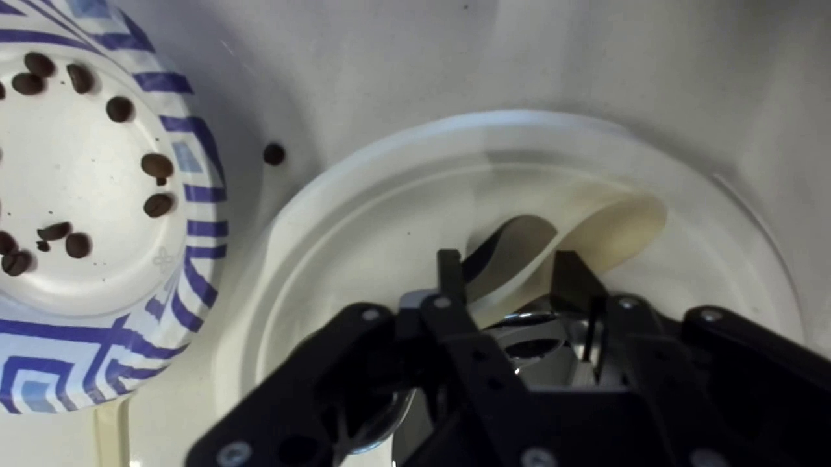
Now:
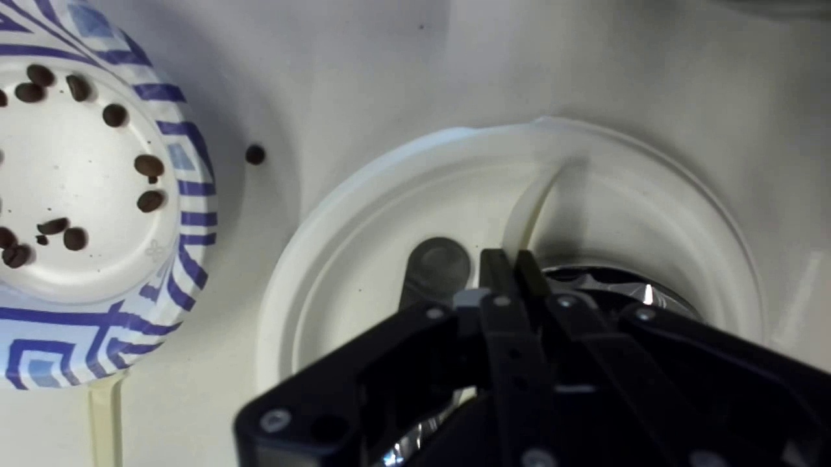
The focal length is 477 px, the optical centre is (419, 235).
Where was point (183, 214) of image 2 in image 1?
[189, 223]
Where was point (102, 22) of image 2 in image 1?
[99, 1]
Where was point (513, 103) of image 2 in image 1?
[571, 96]
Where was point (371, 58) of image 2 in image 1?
[407, 44]
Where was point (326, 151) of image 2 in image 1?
[353, 151]
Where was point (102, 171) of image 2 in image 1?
[106, 171]
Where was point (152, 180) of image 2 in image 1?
[160, 182]
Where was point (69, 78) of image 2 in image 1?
[70, 67]
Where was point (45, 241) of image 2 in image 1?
[47, 247]
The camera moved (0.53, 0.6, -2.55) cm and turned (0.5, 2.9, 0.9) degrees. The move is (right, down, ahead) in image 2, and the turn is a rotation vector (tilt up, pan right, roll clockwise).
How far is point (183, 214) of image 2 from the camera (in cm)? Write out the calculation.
Match in image 1: (189, 223)
Lens distortion: small
Without the rotation = (189, 223) rotated by (-0.5, -2.9, -0.9) degrees = (158, 231)
Disparity in x = 158 - 183 = -25 px
Pixels from centre = 158 - 419 = -261 px
Depth = (focal length * move right - pixels from centre * move ahead) / disparity = (477 * 0.53 - (-261) * (-2.55)) / (-25) = (252.81 - 665.55) / (-25) = -412.74 / (-25) = 16.5 cm
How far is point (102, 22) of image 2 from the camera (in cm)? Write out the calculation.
Match in image 1: (99, 1)
Lens distortion: small
Without the rotation = (99, 1) rotated by (-0.5, -2.9, -0.9) degrees = (60, 3)
Disparity in x = 60 - 102 = -42 px
Pixels from centre = 60 - 419 = -359 px
Depth = (focal length * move right - pixels from centre * move ahead) / disparity = (477 * 0.53 - (-359) * (-2.55)) / (-42) = (252.81 - 915.45) / (-42) = -662.64 / (-42) = 15.8 cm
